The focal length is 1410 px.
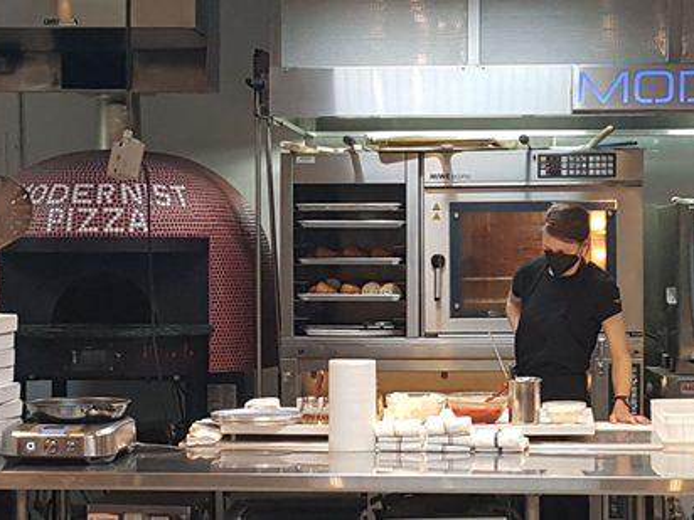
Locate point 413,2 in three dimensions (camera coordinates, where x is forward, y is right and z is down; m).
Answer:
(6.37, 0.30, -1.17)

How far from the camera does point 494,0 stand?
6.36 m

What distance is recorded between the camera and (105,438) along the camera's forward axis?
3986 millimetres

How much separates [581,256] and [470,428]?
157 cm

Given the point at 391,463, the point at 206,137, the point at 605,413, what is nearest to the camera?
the point at 391,463

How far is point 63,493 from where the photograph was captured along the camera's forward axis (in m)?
4.19

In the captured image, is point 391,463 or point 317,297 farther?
point 317,297

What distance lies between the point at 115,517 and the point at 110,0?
277 cm

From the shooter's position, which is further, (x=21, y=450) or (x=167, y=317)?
(x=167, y=317)

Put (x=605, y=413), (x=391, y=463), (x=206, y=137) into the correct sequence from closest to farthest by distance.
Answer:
(x=391, y=463), (x=605, y=413), (x=206, y=137)

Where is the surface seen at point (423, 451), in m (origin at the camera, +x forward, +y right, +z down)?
(4.07, 0.22, 0.56)

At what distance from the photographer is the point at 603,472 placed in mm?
3814

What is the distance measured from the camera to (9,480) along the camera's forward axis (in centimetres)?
385

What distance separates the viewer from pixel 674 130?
6.78 m

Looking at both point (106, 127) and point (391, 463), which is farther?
point (106, 127)

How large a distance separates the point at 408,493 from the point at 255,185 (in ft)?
9.27

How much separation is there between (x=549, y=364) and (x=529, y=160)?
101 centimetres

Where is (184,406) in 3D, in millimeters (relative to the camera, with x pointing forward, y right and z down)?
(6702, -776, 700)

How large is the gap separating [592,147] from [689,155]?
891 millimetres

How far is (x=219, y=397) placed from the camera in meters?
6.65

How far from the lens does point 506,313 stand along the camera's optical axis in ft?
20.1

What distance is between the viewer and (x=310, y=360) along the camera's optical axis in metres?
6.13

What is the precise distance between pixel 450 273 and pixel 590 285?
0.80 meters
